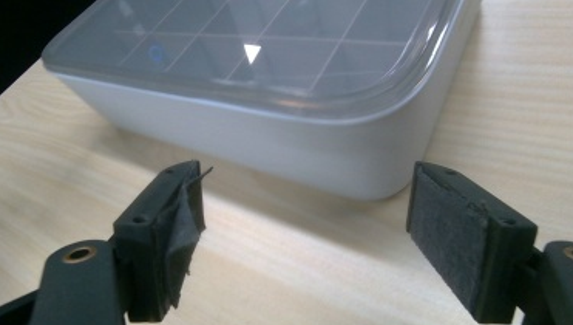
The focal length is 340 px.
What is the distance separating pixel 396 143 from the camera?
0.526 ft

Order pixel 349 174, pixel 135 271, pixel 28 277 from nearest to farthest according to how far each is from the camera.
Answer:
pixel 135 271 → pixel 349 174 → pixel 28 277

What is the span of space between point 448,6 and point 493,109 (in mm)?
92

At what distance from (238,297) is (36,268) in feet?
0.584

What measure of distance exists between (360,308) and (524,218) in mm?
124

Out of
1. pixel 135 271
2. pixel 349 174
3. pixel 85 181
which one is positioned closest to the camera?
pixel 135 271

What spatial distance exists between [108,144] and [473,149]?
0.992ft

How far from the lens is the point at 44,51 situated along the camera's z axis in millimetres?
259

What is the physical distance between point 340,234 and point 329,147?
0.059 m

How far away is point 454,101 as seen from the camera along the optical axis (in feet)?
0.743

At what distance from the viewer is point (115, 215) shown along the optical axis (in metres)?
0.260

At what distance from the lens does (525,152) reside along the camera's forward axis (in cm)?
19.4

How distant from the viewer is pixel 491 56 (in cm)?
23.7

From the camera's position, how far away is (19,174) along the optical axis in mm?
332

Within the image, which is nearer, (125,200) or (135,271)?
(135,271)

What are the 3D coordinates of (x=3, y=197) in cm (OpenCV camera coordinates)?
(-27.9, 3.4, 31.9)

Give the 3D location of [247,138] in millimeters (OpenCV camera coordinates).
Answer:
(-23, -14, 201)

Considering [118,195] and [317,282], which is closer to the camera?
[317,282]

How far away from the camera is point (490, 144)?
203 millimetres

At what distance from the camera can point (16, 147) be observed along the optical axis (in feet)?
1.190

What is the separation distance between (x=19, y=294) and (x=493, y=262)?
31.0 cm

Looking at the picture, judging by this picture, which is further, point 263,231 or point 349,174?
point 263,231

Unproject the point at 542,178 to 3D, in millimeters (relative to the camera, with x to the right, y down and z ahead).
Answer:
(137, 9, 184)
